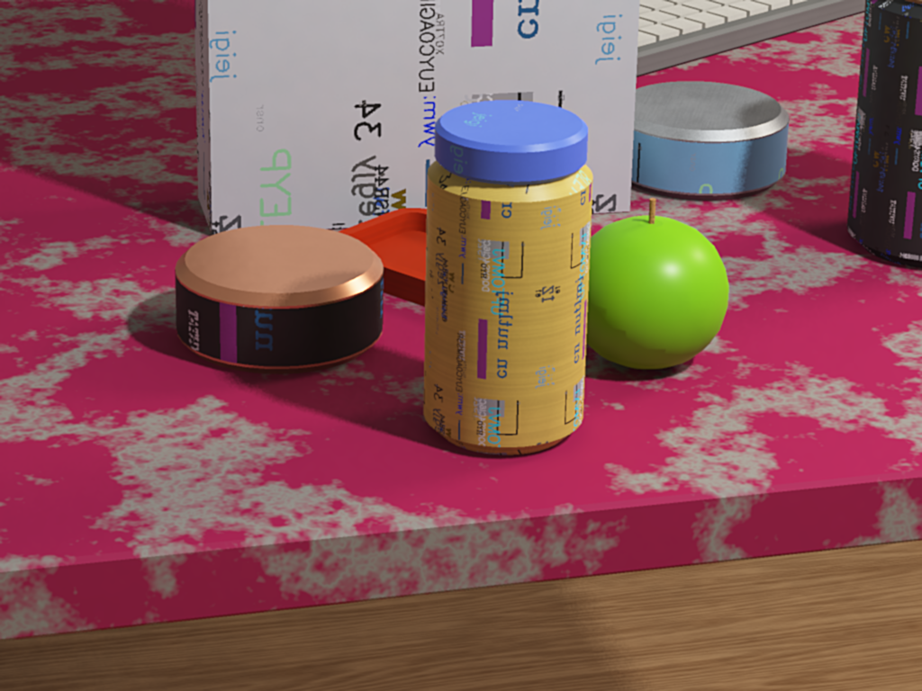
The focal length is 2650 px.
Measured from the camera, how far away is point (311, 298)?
1049mm

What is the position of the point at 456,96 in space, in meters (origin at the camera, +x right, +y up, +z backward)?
(-0.002, 0.113, -1.200)

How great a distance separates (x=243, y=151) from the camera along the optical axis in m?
1.188

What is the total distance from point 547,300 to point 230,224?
271 mm

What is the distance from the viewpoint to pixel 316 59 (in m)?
1.179

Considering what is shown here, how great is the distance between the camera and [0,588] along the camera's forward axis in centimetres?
91.0

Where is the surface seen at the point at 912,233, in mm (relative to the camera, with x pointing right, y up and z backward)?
(200, 50, -1172)

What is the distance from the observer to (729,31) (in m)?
1.479

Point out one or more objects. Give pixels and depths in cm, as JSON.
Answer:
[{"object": "jar", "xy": [507, 276], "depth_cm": 96.2}]

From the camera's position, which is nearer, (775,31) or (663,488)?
(663,488)

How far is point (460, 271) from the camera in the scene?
3.172 feet

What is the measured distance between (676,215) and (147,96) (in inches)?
12.30

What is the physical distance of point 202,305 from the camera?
105.7cm

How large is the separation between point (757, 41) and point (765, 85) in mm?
77

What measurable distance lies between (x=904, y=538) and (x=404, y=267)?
25.9 centimetres

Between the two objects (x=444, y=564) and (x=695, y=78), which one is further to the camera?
(x=695, y=78)

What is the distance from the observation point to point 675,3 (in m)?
1.515
